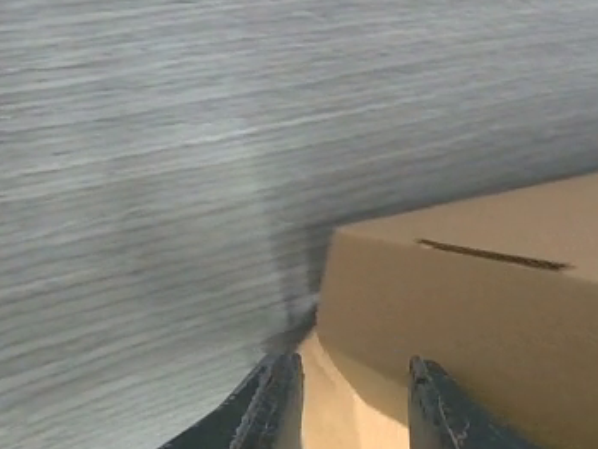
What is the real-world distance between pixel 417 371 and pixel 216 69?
12.0 centimetres

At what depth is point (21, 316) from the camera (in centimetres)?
18.9

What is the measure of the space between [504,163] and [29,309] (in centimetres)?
17.1

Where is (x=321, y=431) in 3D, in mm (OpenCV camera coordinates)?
(7, 68, 217)

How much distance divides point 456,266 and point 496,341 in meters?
0.022

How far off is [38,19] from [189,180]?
57mm

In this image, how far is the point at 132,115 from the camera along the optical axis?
20.0 cm

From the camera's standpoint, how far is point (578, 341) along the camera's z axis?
0.113 metres

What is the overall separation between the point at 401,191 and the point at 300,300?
5.3 centimetres

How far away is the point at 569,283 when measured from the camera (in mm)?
117

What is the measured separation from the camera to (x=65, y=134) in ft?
0.633

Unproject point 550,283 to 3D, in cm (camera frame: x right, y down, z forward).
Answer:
(4.7, 1.1, 12.1)

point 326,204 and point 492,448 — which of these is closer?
point 492,448

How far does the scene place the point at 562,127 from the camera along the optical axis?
26.5cm

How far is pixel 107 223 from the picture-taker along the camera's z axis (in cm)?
19.7

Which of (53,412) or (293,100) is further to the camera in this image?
(293,100)

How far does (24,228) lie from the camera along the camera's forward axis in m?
0.189

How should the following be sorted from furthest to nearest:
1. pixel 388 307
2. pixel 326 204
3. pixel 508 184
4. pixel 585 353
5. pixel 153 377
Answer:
pixel 508 184 > pixel 326 204 > pixel 153 377 > pixel 388 307 > pixel 585 353

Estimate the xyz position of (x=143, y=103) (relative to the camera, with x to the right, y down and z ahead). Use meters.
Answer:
(-0.044, -0.034, 0.201)

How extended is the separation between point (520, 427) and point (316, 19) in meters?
0.148

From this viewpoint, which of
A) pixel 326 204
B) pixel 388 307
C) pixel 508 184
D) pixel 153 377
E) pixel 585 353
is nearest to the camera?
pixel 585 353

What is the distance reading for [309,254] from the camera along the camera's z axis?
222 mm

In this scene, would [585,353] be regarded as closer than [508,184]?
Yes
